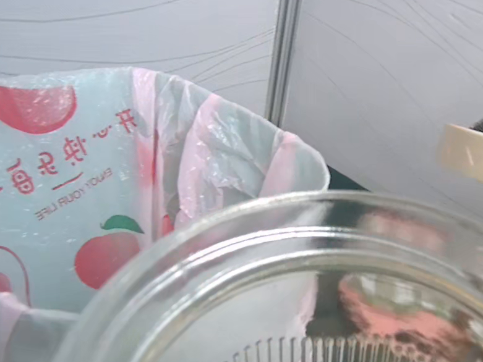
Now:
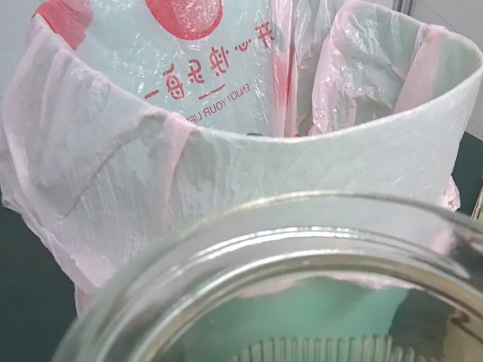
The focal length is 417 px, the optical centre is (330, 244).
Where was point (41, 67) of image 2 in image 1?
out of view
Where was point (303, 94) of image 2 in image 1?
[170, 178]
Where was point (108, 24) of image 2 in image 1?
out of view
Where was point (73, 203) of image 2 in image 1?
out of view
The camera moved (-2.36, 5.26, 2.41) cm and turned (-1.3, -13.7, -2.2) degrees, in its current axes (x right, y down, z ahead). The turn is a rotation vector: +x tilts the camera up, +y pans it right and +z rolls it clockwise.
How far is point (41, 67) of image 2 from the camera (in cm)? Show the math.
In image 1: out of view, so can't triangulate
Depth by eye ≈ 18.6 cm
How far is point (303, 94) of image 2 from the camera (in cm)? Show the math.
In image 1: (170, 178)
Lens distortion: small, but non-square pixels can throw off triangulation
Depth by eye ≈ 33.8 cm
